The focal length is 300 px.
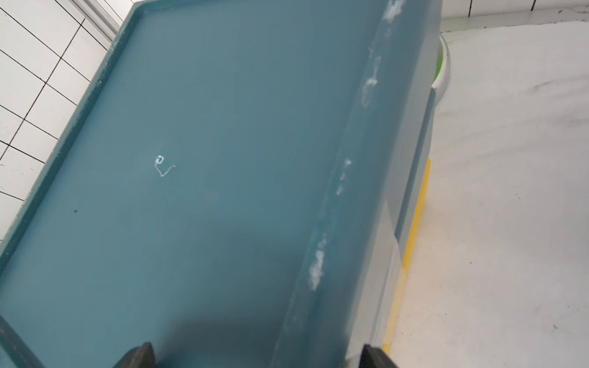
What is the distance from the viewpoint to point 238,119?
0.393 feet

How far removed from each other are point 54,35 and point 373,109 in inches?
28.36

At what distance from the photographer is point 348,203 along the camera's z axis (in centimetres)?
8.1

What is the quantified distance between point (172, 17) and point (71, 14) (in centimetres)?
59.4

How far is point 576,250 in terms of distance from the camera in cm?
25.7

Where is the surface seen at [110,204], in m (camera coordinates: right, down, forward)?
(-0.088, 0.009, 0.130)

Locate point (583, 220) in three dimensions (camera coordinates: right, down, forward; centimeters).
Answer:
(22.5, 2.8, 26.4)

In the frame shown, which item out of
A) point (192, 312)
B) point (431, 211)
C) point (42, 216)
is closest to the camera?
point (192, 312)

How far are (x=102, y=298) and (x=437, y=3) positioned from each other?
162 mm

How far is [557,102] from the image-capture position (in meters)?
0.309

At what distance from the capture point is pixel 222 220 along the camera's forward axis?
104mm

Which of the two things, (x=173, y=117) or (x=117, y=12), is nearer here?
(x=173, y=117)

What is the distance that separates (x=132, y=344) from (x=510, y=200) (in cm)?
31.1

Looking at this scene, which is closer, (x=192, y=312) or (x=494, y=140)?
(x=192, y=312)

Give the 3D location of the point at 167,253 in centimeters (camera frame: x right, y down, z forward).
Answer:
(-4.9, 2.5, 10.8)

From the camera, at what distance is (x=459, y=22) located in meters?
0.398

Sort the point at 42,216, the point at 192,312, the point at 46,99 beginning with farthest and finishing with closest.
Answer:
the point at 46,99 → the point at 42,216 → the point at 192,312

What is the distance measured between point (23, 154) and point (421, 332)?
2.342 feet

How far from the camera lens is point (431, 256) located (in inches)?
11.20

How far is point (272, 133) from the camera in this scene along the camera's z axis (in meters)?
0.111

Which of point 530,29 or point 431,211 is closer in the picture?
point 431,211

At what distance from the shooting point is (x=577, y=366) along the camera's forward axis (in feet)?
0.748

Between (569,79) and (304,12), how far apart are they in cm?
31.3
